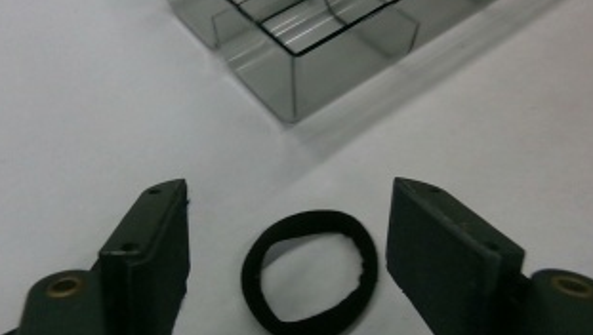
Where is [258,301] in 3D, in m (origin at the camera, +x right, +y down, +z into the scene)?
(-0.013, 0.045, 0.136)

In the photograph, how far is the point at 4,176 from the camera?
0.167 meters

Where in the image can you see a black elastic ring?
[309,275]

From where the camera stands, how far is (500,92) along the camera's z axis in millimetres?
187

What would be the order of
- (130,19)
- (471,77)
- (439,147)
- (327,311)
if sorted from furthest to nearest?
(130,19), (471,77), (439,147), (327,311)

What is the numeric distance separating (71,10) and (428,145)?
20.8cm

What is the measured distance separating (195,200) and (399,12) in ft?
0.339

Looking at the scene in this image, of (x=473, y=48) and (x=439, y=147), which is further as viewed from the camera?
(x=473, y=48)

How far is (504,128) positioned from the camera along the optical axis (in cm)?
17.6

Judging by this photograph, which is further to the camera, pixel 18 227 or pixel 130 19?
pixel 130 19

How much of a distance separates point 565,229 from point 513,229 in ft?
0.056

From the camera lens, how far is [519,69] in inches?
7.66

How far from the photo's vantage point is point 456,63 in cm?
19.7

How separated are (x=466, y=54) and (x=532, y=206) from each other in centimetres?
8.0

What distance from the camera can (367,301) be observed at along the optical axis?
13.7cm

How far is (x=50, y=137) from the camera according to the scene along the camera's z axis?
17.8cm

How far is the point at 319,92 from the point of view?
16.1 centimetres

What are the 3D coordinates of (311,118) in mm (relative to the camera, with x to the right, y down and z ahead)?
(6, -21, 180)
